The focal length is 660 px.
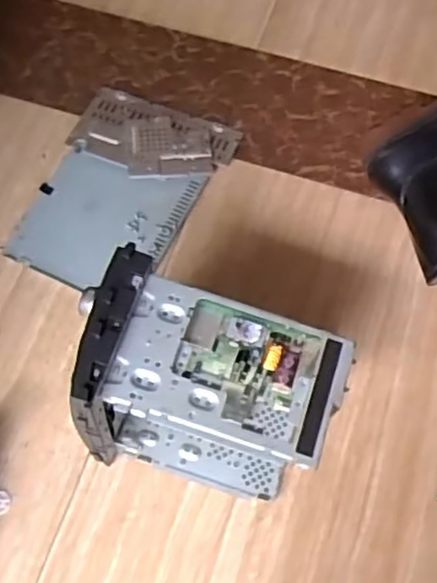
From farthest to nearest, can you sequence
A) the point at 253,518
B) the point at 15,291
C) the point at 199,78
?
the point at 199,78 > the point at 15,291 > the point at 253,518

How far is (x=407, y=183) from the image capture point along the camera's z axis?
2.177 feet

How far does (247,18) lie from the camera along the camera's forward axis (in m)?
0.822

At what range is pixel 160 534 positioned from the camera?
590mm

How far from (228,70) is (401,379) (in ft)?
1.338

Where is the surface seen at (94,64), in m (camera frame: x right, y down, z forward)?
(-0.147, -0.267, 0.799)

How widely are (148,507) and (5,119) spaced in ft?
1.537

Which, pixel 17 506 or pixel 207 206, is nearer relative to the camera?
pixel 17 506

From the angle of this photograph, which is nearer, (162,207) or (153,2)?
(162,207)

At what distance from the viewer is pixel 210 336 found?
0.476 meters

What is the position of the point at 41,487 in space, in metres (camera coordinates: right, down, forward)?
(-0.163, 0.181, 0.603)

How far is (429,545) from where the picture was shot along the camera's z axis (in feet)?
1.879

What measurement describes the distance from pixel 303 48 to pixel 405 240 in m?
0.276

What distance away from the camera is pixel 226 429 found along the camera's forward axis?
0.432 meters

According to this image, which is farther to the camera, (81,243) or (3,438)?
(81,243)

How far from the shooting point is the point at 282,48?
31.54 inches

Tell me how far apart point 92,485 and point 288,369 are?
236 millimetres

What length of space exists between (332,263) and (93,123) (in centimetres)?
31.1

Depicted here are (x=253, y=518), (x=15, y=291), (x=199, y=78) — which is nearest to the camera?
(x=253, y=518)

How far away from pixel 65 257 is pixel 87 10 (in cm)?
33.5

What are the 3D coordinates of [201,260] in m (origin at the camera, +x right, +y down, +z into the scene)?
(-0.018, -0.032, 0.693)

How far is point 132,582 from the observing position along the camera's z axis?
572mm

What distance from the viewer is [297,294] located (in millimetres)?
677
